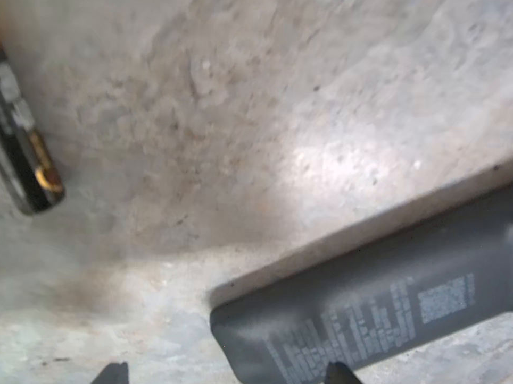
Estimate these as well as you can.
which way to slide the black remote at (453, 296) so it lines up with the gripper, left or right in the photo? Left.
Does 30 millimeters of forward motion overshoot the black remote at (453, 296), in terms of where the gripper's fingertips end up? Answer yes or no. Yes.
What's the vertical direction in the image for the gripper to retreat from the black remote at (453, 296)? Down.
